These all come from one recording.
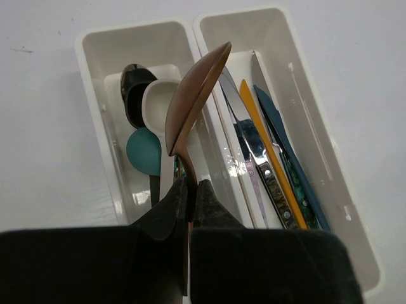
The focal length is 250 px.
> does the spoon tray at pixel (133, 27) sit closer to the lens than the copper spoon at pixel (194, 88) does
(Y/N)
N
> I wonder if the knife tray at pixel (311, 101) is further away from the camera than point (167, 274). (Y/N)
Y
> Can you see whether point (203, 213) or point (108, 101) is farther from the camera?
That's point (108, 101).
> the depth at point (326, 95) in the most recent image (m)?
That's 0.299 meters.
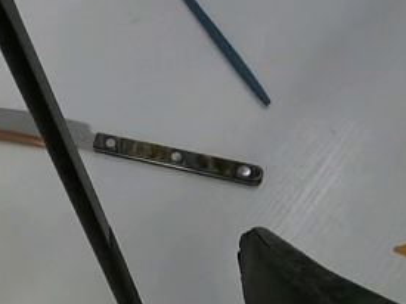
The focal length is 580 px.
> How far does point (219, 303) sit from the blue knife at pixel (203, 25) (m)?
It comes to 0.202 meters.
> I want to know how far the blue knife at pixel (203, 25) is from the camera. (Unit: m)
That's 0.433 meters.
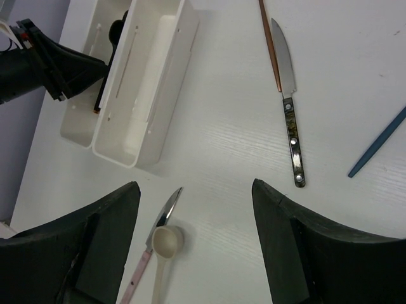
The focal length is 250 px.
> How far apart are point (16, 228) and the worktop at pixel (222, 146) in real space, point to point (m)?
roughly 0.542 meters
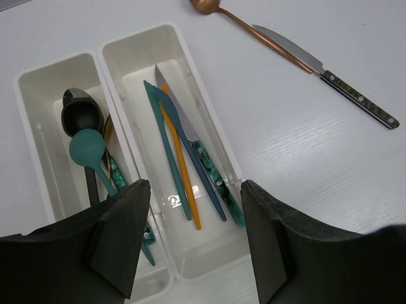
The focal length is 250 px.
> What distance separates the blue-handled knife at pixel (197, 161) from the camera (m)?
Somewhere near 0.299 meters.
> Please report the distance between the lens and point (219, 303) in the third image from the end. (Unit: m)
0.350 meters from the camera.
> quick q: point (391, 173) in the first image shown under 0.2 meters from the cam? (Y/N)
N
